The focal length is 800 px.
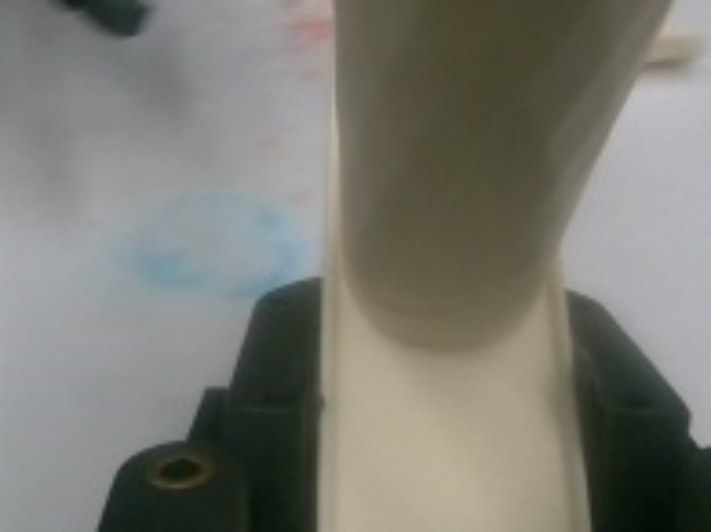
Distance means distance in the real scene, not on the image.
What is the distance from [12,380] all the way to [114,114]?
115mm

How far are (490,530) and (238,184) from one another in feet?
0.69

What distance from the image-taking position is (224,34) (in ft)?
1.08

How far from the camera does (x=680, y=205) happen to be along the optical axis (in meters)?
0.29

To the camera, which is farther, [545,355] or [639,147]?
[639,147]

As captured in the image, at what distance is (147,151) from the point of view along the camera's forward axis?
0.28 m

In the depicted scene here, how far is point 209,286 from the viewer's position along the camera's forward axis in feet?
0.80

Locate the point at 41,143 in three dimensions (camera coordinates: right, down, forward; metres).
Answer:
(-0.109, -0.042, 0.279)

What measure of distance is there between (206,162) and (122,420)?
105 mm

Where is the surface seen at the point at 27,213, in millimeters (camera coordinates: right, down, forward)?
(-106, -17, 258)

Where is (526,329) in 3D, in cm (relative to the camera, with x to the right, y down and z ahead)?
(2.0, 0.8, 9.3)

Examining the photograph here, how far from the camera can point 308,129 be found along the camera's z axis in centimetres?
29.6

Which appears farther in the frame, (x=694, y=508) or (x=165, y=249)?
(x=165, y=249)

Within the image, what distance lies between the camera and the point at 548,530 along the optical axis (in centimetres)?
7.8

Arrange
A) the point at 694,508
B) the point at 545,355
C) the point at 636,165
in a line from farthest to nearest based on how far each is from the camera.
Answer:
the point at 636,165 > the point at 545,355 > the point at 694,508

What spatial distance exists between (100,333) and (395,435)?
0.542 feet

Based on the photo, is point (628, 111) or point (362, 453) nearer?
point (362, 453)

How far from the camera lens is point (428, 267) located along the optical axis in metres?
0.09

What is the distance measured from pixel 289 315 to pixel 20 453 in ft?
0.45

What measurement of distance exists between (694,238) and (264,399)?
0.24 m

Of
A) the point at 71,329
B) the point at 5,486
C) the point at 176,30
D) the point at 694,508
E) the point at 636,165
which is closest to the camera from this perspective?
the point at 694,508

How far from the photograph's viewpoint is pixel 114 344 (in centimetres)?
22.8

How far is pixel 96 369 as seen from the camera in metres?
0.22
